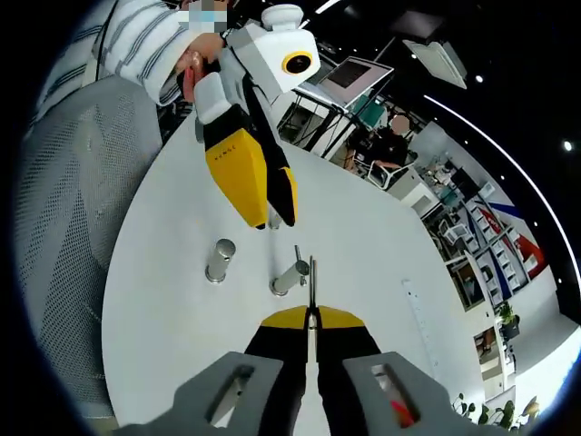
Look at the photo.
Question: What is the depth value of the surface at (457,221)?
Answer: around 12.7 ft

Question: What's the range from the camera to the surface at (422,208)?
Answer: around 10.8 ft

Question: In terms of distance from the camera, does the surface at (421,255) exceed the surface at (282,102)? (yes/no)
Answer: no

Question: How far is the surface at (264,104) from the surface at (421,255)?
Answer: around 2.4 ft

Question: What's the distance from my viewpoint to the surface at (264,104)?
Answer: around 0.5 ft

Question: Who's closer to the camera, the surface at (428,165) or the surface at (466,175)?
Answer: the surface at (466,175)

